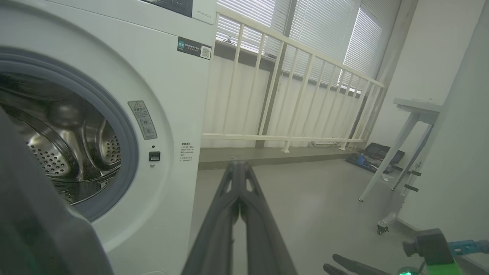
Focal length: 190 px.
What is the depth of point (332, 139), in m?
2.150
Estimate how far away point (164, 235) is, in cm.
47.1
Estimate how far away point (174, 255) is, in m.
0.516
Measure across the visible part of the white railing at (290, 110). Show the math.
Actual size ≈ 95.1 cm
Edge pixels: (284, 151), (301, 43)
Size in the image = √((301 − 284)² + (151 − 43)²) = 109 px
